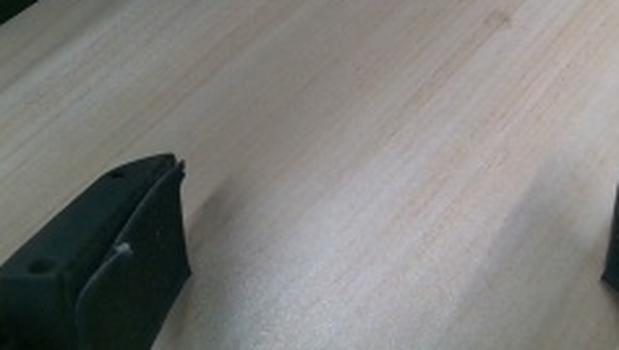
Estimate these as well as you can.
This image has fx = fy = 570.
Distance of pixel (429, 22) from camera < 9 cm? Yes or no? no
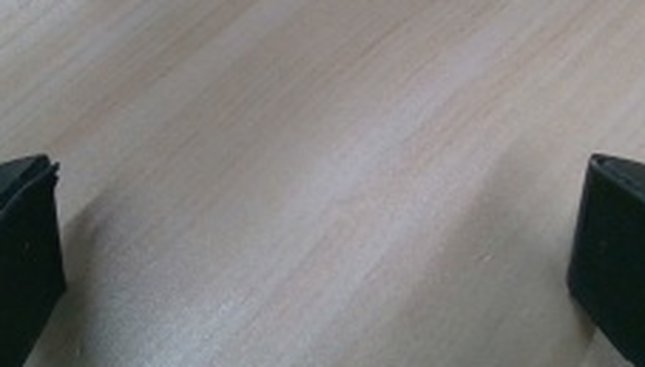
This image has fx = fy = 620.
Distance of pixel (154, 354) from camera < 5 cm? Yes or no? no
